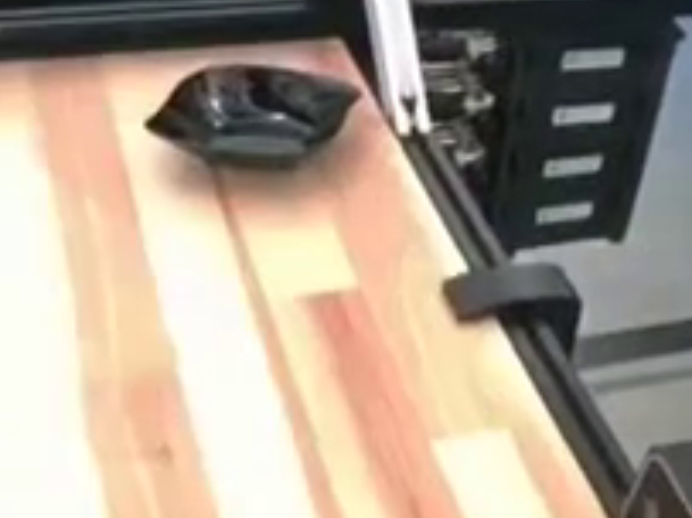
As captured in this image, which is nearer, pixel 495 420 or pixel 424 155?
pixel 495 420

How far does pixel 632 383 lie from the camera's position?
64.62 inches

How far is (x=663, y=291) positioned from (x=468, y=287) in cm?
138.9

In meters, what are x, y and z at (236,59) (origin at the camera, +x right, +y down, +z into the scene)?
(-0.058, -0.112, 0.677)

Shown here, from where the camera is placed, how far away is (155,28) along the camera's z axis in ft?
2.218

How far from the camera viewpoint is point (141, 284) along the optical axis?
51.9cm

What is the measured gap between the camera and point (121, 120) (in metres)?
0.625

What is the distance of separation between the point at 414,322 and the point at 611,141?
34.8 cm

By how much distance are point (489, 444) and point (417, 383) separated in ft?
0.146

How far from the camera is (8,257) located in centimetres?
53.2

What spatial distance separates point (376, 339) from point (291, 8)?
274 mm

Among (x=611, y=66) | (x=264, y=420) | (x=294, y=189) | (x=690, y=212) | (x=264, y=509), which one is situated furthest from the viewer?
(x=690, y=212)

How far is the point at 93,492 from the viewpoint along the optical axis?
0.423 m

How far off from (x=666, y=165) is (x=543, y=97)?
1.450 meters

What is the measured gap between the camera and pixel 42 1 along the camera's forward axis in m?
0.686

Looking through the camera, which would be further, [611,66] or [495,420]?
[611,66]

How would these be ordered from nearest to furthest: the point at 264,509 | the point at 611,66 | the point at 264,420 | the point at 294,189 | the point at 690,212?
the point at 264,509
the point at 264,420
the point at 294,189
the point at 611,66
the point at 690,212

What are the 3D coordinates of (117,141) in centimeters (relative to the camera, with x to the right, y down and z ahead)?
(-11.3, -5.8, 60.8)

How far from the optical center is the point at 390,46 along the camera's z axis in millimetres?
630

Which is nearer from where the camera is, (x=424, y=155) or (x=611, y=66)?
(x=424, y=155)

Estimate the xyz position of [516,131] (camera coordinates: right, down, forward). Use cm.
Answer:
(11.9, -8.7, 77.0)

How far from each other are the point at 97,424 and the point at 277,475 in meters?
0.075

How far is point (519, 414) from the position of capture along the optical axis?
17.99 inches
